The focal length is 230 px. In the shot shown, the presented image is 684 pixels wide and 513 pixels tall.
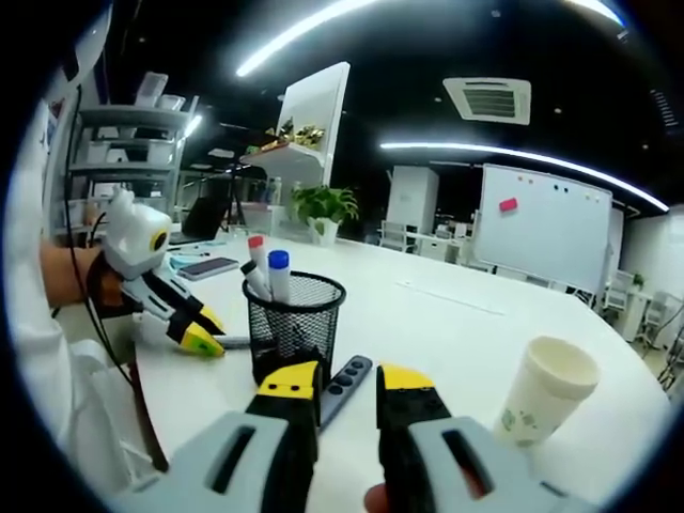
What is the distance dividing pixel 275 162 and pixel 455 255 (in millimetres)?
2944

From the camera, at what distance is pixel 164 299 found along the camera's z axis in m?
0.20

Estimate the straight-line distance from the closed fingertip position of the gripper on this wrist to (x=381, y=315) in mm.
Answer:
265

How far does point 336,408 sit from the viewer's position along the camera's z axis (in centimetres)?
15.6

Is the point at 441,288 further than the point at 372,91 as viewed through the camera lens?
No

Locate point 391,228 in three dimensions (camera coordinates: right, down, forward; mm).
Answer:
(645, -476, 3630)

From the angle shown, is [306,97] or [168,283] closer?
[168,283]

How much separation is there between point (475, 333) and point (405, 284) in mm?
279

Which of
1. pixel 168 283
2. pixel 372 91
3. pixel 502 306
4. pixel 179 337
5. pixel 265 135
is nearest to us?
pixel 179 337

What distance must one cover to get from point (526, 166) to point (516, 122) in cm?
245.6

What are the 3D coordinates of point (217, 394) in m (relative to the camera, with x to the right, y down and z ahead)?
(-0.120, 0.123, 0.146)

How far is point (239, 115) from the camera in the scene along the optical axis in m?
3.21

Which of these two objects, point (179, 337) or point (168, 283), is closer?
point (179, 337)

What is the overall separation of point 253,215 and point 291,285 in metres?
1.15

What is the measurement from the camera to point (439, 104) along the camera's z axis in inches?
93.70

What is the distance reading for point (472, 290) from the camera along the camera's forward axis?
620 millimetres

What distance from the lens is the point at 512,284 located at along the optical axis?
2.500 feet

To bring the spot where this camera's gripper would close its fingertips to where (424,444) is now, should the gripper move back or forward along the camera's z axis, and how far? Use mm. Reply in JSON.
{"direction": "back", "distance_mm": 83}

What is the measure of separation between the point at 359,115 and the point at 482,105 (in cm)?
211.1

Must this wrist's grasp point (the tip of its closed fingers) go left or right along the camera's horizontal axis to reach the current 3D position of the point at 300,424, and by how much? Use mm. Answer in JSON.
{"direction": "left", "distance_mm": 27}

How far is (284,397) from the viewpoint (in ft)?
0.23

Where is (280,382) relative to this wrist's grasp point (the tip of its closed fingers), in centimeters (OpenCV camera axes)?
(-4.2, -0.2, -4.5)

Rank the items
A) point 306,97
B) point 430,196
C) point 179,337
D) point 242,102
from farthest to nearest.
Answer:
point 430,196 > point 242,102 > point 306,97 > point 179,337

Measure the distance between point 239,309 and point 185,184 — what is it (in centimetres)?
676.2

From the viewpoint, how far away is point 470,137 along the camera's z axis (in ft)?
10.14

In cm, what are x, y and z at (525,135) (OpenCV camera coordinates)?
(265.7, -187.7, 229.9)

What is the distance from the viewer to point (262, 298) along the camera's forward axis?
16.2cm
